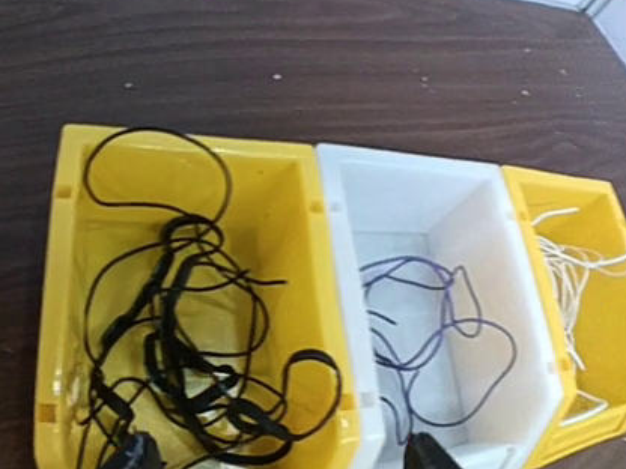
Q1. To centre the white bin seen at 441,211 in the next shot, should the wrist yaw left or right?
A1. right

Q2. Suppose the photo fades out column by column, beginning on the right. Is the white bin seen at 441,211 gone before the middle of the picture?
A2. yes

